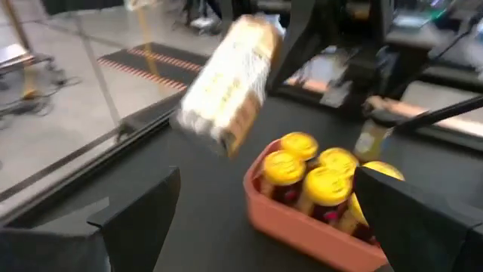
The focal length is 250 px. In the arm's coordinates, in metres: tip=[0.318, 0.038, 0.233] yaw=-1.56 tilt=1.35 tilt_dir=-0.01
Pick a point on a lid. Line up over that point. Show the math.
Lid: at (284, 167)
Spot straight below the gripper: below the image
Offset right in the image ≈ 0.053 m
Offset up in the image ≈ 0.157 m
Image right, in the arm's axes = (cos(yaw), sin(yaw)) = (cos(-1.56), sin(-1.56)) = (0.011, -1.000)
Image up, in the arm's axes = (-sin(yaw), cos(yaw)) = (1.000, 0.011)
Move = offset right × image right + offset up × image up = 0.053 × (0.011, -1.000) + 0.157 × (1.000, 0.011) = (0.158, -0.051) m
Goal = tip + move = (0.318, 0.038) + (0.158, -0.051) = (0.476, -0.013) m
Length of the move = √(0.158² + (-0.051)²) = 0.166 m
Lined up already (within 0.02 m)? 0.166 ≥ 0.02, so no
